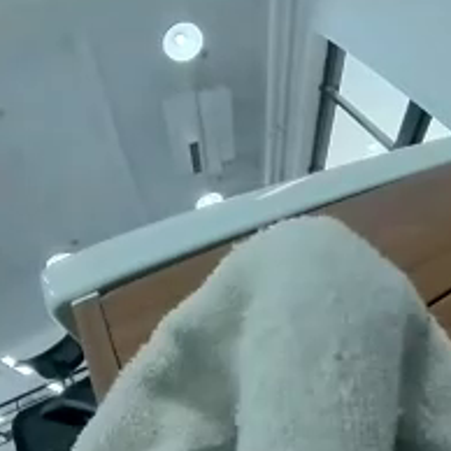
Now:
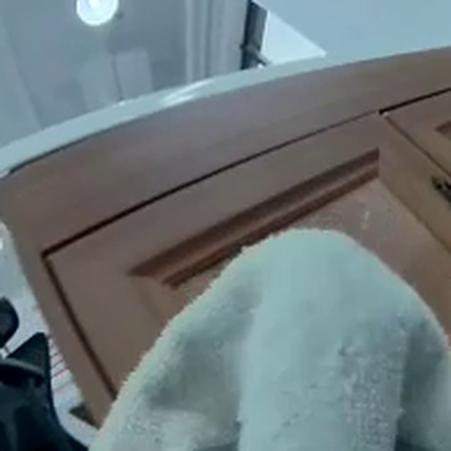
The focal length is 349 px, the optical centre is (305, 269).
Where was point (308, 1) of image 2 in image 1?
[390, 44]
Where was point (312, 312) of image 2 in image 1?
moved
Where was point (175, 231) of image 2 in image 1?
hidden
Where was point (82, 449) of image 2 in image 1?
out of view
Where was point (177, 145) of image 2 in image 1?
hidden
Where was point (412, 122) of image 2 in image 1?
out of view
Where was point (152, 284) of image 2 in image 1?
out of view
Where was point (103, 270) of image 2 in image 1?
out of view
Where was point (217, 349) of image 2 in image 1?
moved
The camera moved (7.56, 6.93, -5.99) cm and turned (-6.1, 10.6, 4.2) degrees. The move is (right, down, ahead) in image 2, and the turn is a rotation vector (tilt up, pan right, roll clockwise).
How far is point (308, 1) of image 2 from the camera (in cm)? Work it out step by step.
Match in image 1: (390, 44)
Lens distortion: too large to triangulate
Depth ~ 341.3 cm
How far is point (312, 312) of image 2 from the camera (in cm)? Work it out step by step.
Match in image 1: it moved, so can't triangulate
Depth ~ 9.4 cm
